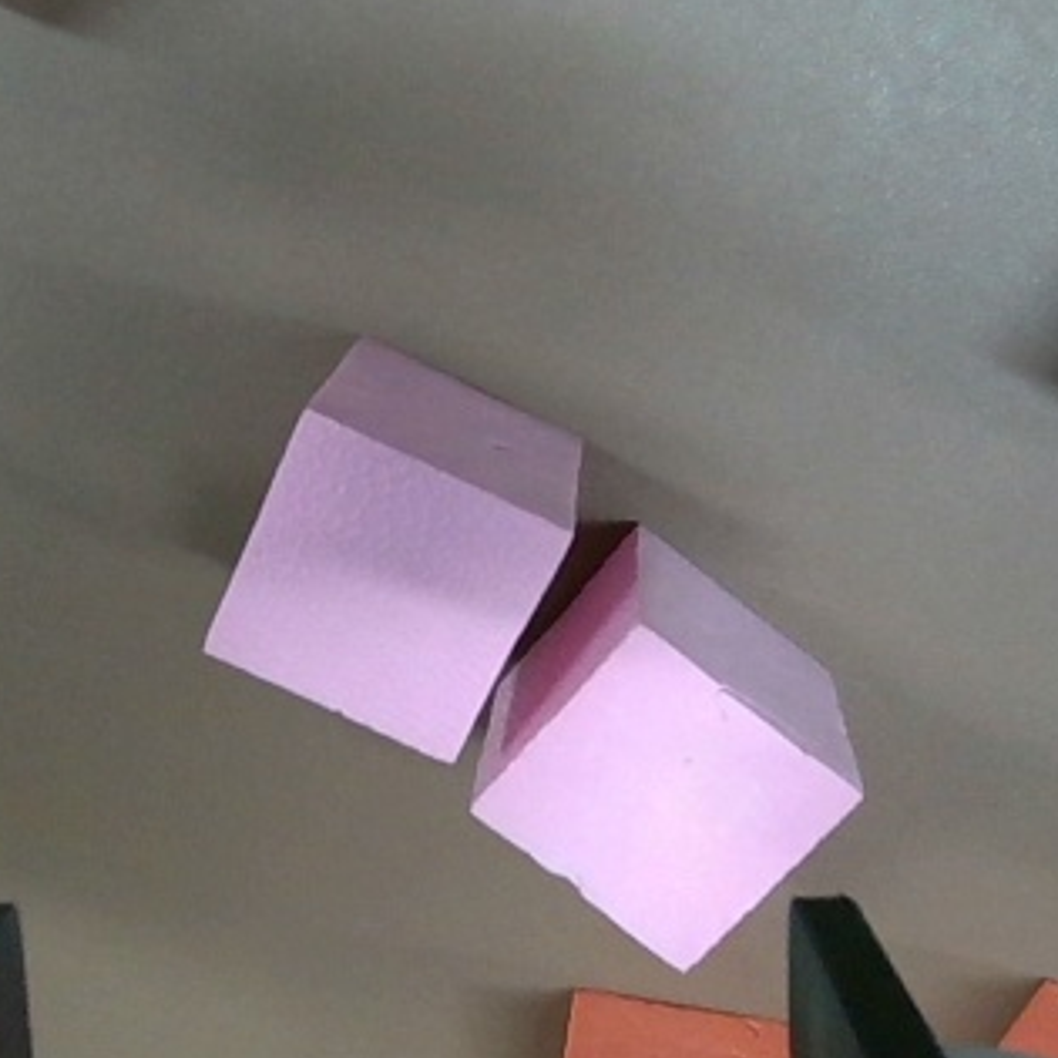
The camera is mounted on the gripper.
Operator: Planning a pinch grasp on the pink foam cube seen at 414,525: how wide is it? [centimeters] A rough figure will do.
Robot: Roughly 6 cm
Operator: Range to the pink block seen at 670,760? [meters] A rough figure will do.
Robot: Roughly 0.27 m
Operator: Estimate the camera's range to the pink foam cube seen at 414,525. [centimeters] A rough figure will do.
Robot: Roughly 26 cm
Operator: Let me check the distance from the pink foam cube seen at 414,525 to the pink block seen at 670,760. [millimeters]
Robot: Roughly 73 mm
